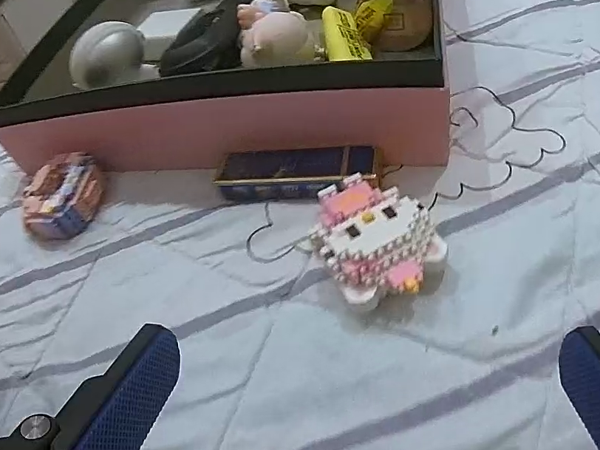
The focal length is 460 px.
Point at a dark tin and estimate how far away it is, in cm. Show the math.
Position in the image: (298, 168)
Edges: (294, 149), (298, 200)
Apparent size = sqrt((298 - 294)^2 + (200 - 149)^2) = 51 px
Real size ≈ 2.4 cm
Depth = focal length * real size / apparent size = 460 * 2.4 / 51 = 21.6 cm
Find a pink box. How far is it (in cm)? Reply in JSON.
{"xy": [227, 128], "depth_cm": 20.9}
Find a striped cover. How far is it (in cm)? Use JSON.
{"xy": [449, 397], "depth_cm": 14.8}
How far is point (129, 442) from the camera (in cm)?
7.6
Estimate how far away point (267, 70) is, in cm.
18.3
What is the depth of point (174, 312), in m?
0.183
